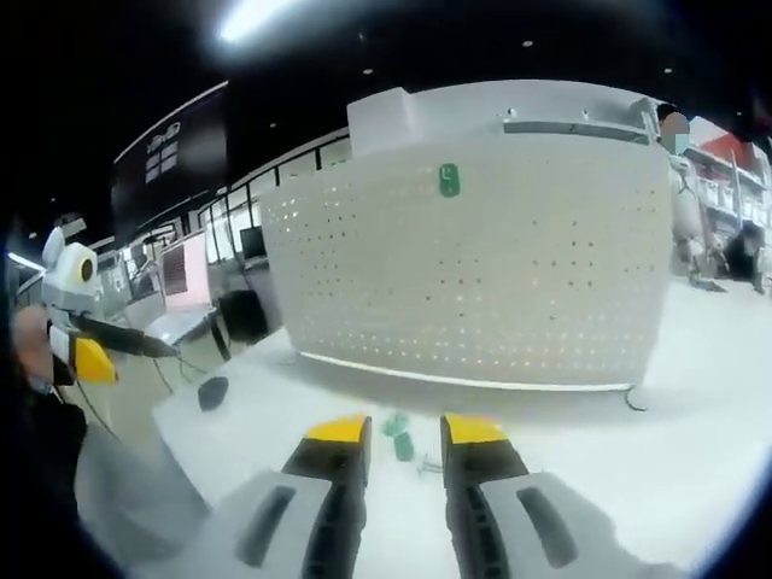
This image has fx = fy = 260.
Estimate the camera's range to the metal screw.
around 0.260 meters

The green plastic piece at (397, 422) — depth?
around 0.328 meters

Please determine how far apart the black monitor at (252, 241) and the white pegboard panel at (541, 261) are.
around 3.082 meters

